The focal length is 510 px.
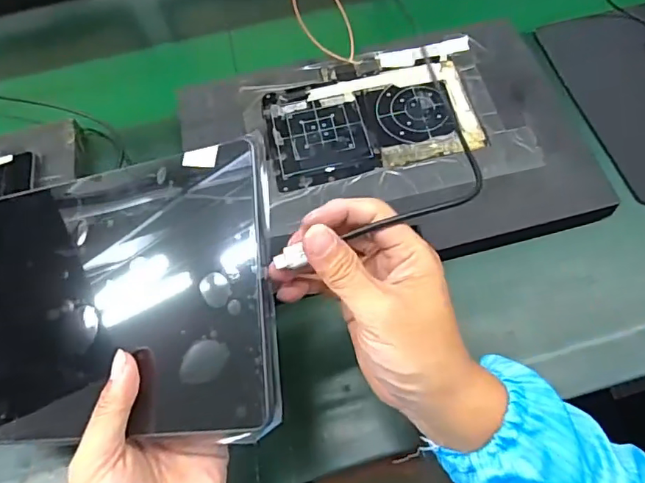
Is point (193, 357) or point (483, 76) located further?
point (483, 76)

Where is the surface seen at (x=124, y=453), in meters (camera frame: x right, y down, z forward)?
(-0.110, 0.117, 0.317)

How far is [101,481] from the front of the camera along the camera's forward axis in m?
0.300

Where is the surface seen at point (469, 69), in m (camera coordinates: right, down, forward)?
(0.159, -0.186, 0.524)

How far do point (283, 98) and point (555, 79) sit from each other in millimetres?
295

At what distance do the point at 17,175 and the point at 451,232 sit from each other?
42.2 centimetres

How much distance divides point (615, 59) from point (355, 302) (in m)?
0.481

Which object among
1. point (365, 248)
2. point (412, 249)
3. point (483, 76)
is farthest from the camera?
point (483, 76)

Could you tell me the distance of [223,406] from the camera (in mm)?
304

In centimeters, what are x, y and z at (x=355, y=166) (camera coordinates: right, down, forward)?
(3.3, -7.4, 49.3)

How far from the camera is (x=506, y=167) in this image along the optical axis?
46.7 centimetres

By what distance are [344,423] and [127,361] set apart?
0.616 ft

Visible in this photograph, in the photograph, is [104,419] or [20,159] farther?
[20,159]

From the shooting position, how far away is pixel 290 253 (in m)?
0.301

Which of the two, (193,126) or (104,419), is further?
(193,126)

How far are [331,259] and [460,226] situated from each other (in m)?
0.220

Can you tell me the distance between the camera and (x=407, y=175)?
1.573 feet

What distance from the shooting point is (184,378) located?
1.035 feet

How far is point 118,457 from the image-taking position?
0.312 metres

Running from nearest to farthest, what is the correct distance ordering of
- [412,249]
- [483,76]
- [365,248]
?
1. [412,249]
2. [365,248]
3. [483,76]

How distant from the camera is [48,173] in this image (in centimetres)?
52.9

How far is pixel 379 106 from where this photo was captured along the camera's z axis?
520 mm

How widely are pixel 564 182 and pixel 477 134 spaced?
0.093 meters
